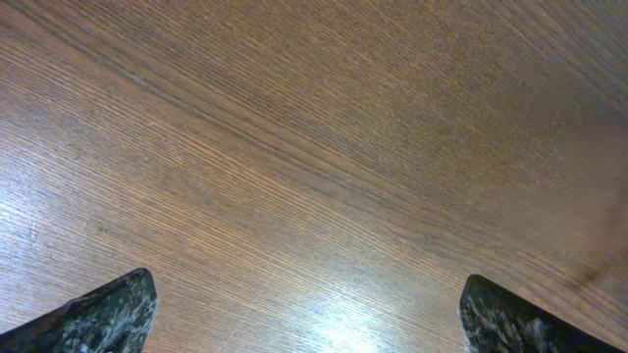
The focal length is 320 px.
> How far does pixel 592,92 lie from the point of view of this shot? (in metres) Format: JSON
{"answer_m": 0.248}
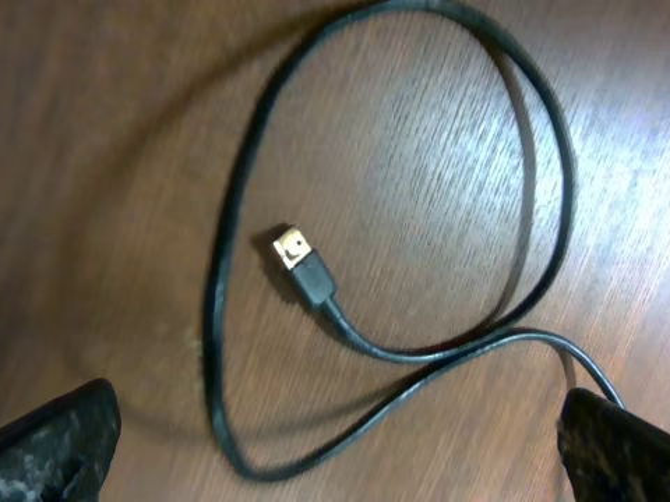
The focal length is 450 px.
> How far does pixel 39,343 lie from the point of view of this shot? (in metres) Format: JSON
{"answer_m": 0.158}
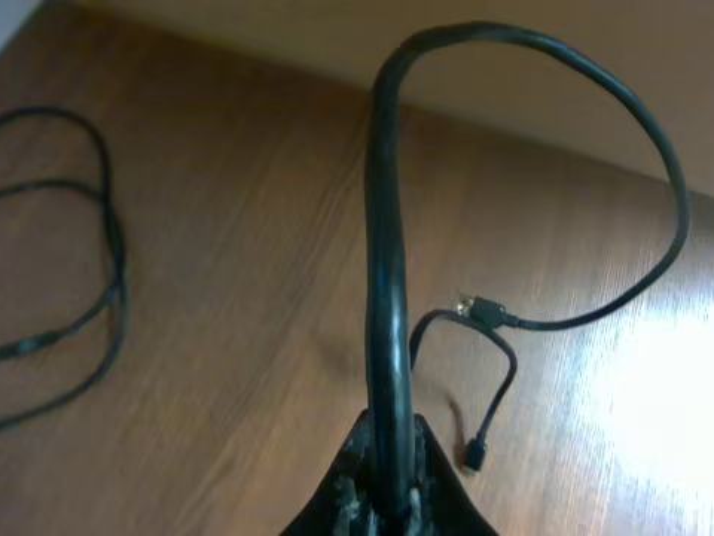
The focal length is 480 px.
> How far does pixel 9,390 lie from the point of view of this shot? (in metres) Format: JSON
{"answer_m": 0.422}
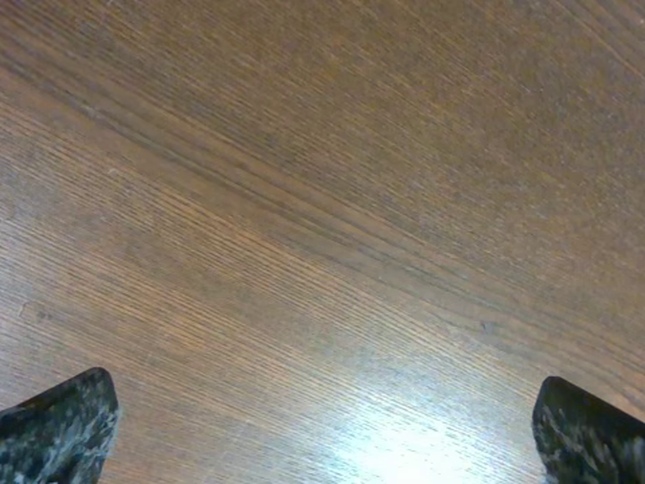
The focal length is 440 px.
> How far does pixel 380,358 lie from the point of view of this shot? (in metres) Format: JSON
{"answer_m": 0.245}
